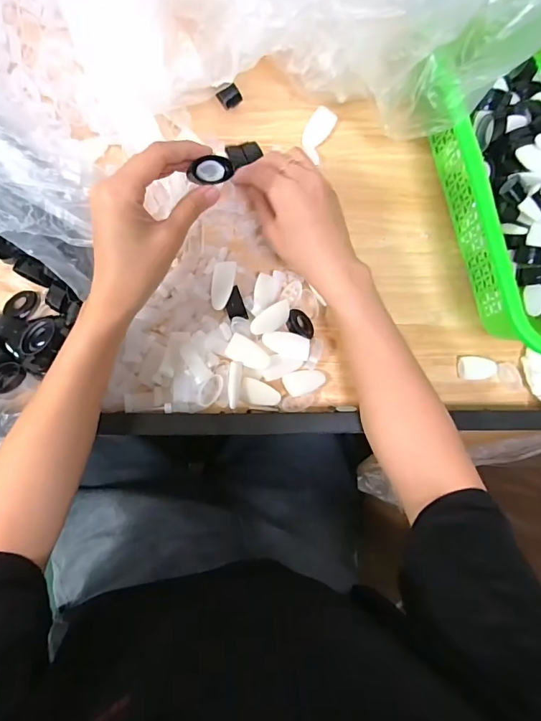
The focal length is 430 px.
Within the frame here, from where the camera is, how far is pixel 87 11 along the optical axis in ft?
1.293

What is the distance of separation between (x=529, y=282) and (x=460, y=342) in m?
0.094

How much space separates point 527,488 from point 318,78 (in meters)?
0.564

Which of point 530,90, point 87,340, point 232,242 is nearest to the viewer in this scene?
point 87,340

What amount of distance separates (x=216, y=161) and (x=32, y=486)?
0.912ft

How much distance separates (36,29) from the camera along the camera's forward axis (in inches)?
15.59

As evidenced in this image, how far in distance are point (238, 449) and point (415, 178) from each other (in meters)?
0.377

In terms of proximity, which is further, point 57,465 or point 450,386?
point 450,386

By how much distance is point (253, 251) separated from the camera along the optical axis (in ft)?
1.408

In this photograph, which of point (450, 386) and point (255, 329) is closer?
point (255, 329)

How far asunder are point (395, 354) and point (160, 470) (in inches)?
11.92

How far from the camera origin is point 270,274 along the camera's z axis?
0.429 metres

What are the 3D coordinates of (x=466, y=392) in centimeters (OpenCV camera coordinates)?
(20.1, 3.4, 47.1)

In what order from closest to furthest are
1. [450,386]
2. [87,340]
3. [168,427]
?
1. [87,340]
2. [168,427]
3. [450,386]

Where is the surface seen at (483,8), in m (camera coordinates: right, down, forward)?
(0.153, -0.257, 0.329)

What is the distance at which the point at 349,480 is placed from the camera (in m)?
0.560

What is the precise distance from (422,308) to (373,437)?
6.49 inches

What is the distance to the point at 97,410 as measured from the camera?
13.05 inches

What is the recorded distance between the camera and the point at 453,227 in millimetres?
479

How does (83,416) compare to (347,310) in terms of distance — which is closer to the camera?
(83,416)

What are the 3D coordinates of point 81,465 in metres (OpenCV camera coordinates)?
(-0.153, 0.085, 0.327)

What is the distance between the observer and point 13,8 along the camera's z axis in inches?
15.34

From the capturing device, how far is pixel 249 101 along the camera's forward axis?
1.483 feet
